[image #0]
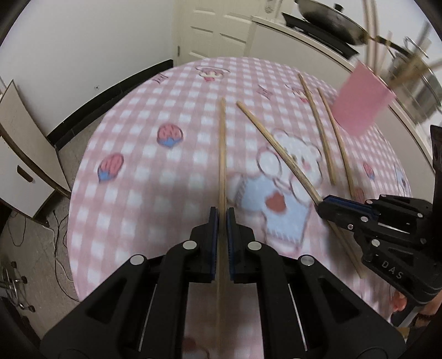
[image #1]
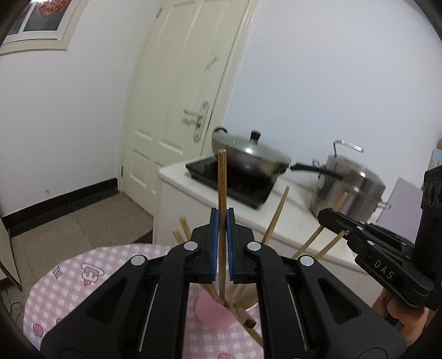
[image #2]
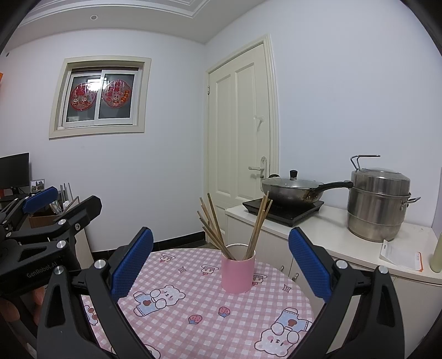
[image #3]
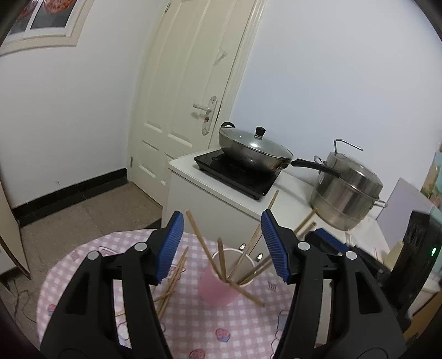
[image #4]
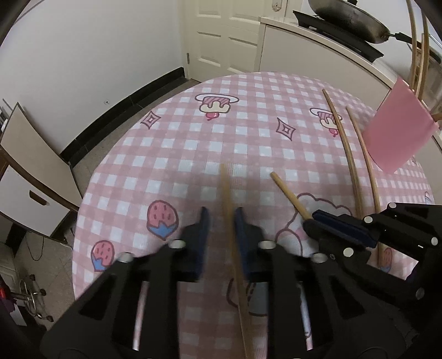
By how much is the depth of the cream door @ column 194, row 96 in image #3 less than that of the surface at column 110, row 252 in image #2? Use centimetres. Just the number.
36.2
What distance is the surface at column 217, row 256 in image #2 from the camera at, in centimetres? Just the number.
53.6
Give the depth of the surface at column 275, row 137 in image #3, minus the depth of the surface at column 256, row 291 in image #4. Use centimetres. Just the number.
77.7
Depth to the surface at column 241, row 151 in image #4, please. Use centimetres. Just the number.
15.9
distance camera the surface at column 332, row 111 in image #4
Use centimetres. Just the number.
19.8
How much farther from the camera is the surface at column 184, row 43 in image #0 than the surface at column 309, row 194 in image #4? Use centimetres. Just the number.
103.6
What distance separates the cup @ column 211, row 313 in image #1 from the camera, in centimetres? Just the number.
18.0
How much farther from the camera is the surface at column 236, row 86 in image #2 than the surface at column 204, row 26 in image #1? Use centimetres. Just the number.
54.2
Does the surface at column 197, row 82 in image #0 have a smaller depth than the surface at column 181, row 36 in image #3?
Yes.
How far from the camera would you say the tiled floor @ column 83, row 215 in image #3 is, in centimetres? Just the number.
101.3
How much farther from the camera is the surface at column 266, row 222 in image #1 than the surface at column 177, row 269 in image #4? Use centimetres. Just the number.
38.2
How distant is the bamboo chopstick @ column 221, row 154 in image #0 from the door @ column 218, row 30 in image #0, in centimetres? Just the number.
125.8
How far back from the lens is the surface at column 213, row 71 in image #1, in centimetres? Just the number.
88.5
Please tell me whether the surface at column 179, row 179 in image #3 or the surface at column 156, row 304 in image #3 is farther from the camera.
surface at column 179, row 179 in image #3
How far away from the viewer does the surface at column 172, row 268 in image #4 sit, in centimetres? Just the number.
6.3
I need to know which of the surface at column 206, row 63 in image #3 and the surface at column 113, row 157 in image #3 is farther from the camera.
surface at column 113, row 157 in image #3
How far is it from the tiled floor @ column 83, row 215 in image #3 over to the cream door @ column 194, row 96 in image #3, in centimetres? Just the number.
127.2
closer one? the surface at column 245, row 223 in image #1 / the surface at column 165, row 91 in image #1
surface at column 245, row 223 in image #1
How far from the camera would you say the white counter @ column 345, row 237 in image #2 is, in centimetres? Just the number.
45.8
